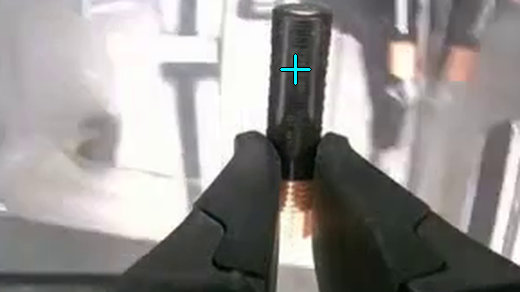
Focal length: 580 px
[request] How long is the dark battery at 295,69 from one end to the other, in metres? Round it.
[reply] 0.03
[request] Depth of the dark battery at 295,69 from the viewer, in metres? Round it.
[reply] 0.10
